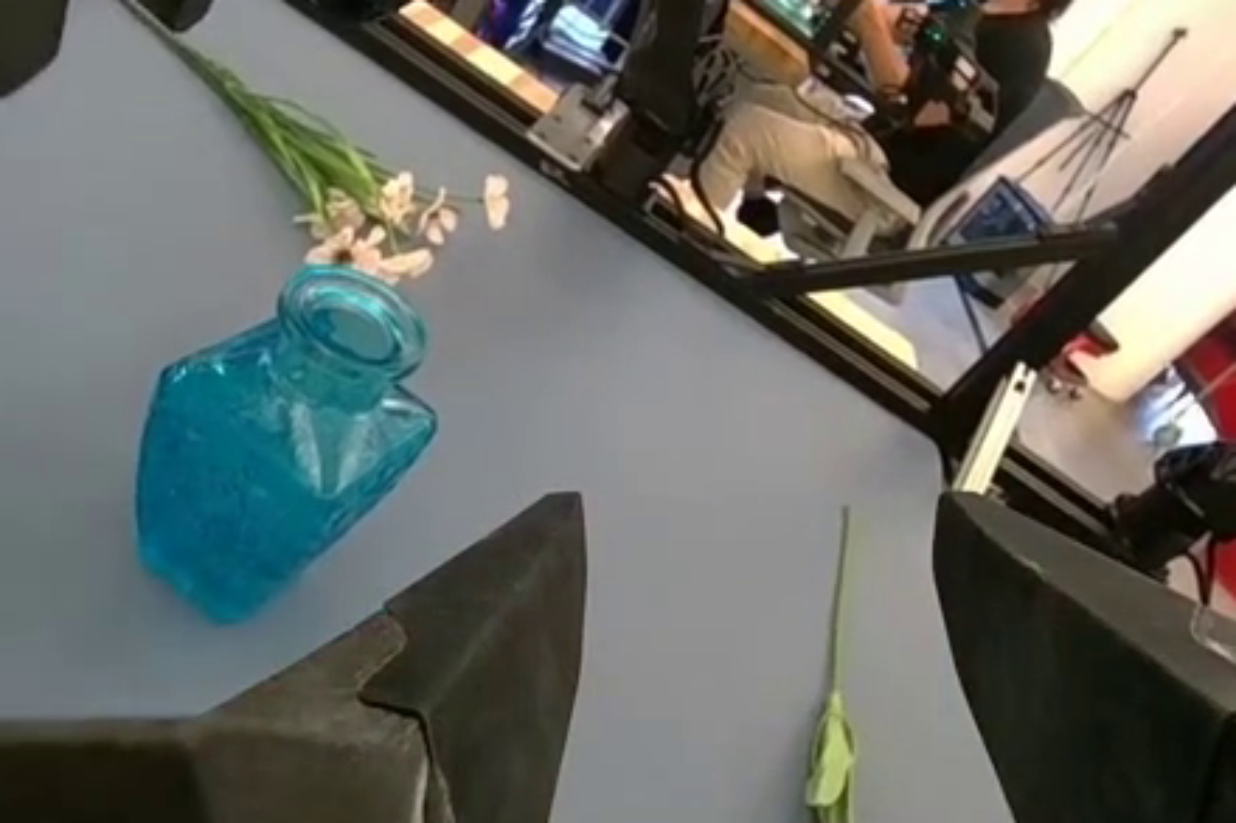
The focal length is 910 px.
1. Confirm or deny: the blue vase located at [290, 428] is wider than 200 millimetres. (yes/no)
no
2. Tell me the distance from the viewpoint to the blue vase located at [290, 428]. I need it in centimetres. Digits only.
26.8
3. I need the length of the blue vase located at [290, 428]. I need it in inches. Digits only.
5.0
